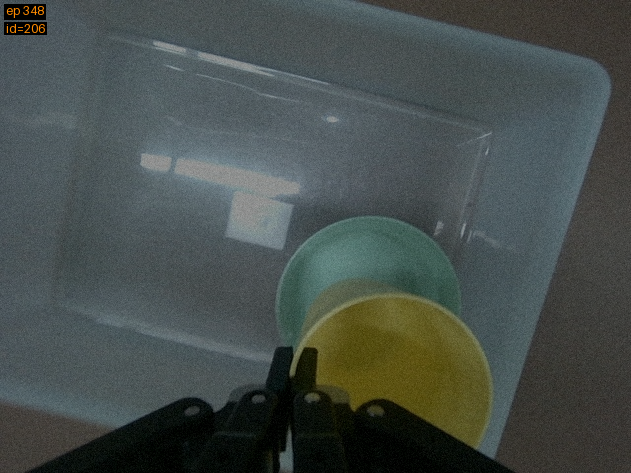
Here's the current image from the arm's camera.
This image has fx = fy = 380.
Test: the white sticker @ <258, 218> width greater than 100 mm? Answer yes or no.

no

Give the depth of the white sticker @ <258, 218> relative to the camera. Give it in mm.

291

